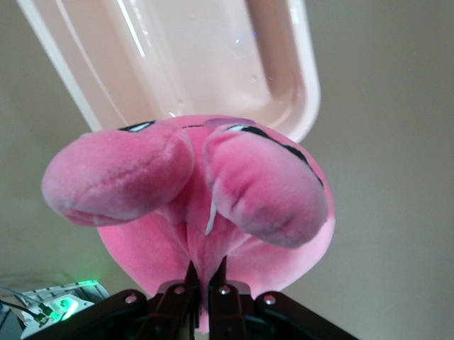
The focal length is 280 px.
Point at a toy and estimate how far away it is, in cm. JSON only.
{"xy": [199, 189], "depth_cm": 13.5}
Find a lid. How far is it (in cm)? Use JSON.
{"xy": [135, 61], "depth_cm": 38.4}
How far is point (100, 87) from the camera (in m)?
0.32
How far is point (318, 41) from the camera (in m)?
0.37
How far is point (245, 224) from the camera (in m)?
0.10
